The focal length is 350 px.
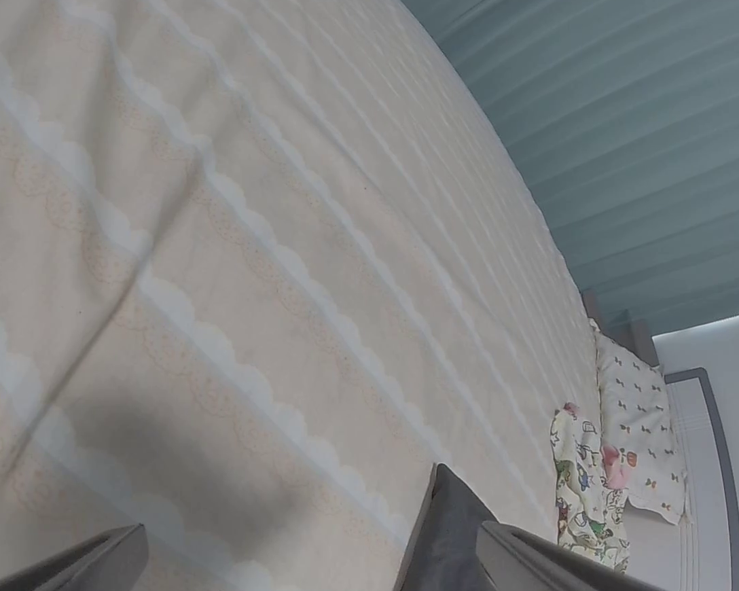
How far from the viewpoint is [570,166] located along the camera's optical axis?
1.356m

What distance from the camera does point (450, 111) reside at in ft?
2.299

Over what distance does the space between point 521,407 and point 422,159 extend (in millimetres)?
345

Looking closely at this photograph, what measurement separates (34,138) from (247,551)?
22.0cm

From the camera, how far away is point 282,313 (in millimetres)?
196

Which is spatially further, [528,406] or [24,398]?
[528,406]

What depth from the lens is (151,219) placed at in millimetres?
151

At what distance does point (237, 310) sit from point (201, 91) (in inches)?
6.10

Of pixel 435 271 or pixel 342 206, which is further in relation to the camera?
pixel 435 271

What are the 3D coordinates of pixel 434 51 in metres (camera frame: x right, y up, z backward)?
(0.194, 0.669, -0.900)

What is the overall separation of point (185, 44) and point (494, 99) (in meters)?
1.393

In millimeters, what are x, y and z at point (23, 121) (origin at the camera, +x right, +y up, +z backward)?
(-154, 92, -112)

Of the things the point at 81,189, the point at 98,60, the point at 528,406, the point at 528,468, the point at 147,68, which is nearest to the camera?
the point at 81,189

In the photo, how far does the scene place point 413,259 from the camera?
0.334 metres

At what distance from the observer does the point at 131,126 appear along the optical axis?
0.518ft

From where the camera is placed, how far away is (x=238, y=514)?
5.22 inches

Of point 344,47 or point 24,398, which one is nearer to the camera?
point 24,398

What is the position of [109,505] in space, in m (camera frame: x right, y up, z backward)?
(-0.096, -0.076, -0.094)

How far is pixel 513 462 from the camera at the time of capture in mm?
383

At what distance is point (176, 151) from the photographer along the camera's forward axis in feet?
0.577

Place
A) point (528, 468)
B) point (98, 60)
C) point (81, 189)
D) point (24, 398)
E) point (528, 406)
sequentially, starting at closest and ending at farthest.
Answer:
point (24, 398), point (81, 189), point (98, 60), point (528, 468), point (528, 406)

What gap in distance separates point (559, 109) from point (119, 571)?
1.636 m

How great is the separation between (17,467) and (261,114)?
25.9 cm
